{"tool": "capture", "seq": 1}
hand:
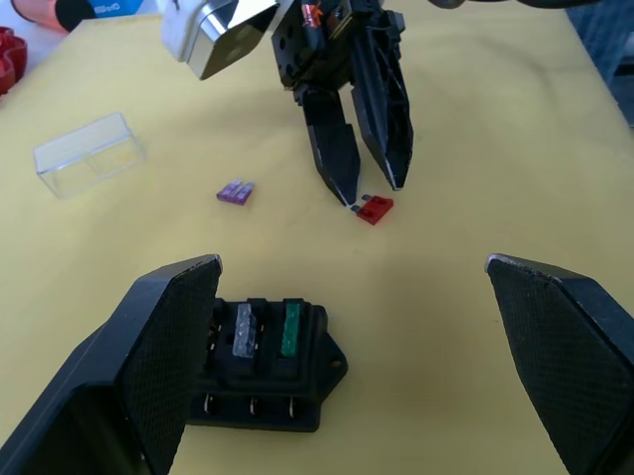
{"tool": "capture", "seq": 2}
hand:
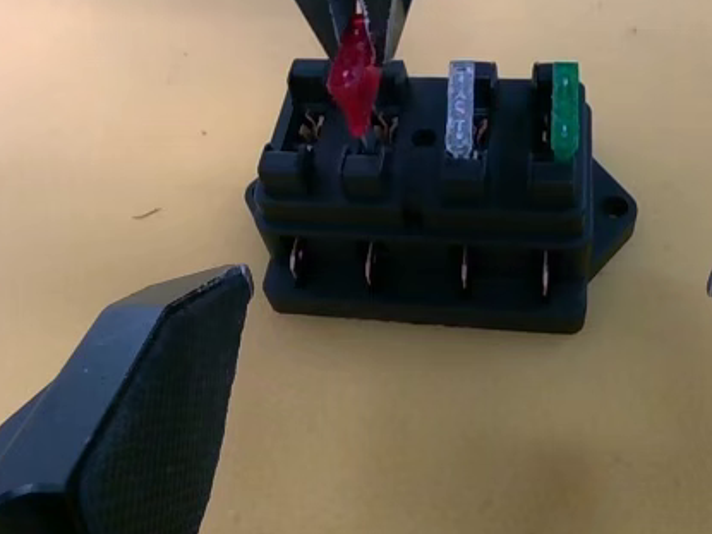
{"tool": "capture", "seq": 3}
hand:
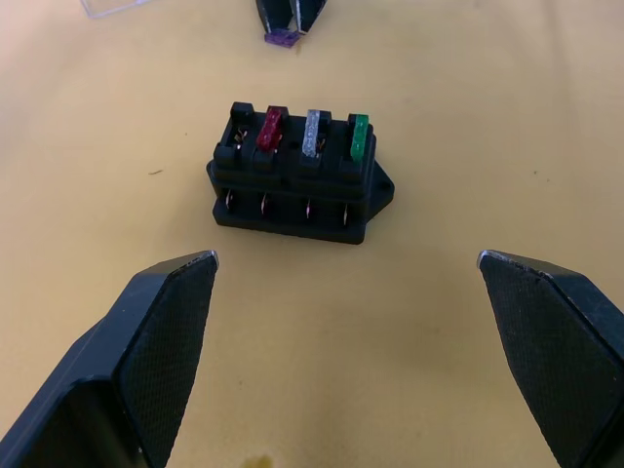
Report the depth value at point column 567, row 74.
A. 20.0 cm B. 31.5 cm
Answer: A
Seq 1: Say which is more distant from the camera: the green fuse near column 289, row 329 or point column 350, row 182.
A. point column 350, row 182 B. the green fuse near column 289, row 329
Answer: A
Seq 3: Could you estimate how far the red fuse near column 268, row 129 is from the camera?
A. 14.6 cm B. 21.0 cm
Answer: A
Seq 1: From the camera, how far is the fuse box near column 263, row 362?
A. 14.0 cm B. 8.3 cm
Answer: A
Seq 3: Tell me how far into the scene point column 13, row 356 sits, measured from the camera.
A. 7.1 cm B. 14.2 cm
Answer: B
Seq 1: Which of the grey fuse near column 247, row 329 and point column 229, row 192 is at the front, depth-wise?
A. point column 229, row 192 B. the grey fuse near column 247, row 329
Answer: B
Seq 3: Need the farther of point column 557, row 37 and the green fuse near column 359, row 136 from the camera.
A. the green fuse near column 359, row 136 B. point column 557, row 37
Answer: B
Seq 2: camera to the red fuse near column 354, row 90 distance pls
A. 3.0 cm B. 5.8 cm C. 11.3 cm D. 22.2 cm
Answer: C
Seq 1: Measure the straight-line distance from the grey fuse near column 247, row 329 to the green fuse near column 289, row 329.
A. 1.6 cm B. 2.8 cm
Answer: A
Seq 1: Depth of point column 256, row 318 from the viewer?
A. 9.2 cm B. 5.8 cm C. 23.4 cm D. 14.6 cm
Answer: D
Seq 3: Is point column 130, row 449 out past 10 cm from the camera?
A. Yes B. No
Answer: B
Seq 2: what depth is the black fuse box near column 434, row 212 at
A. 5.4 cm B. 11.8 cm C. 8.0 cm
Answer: B
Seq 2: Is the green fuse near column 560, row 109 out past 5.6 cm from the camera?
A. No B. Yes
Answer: B
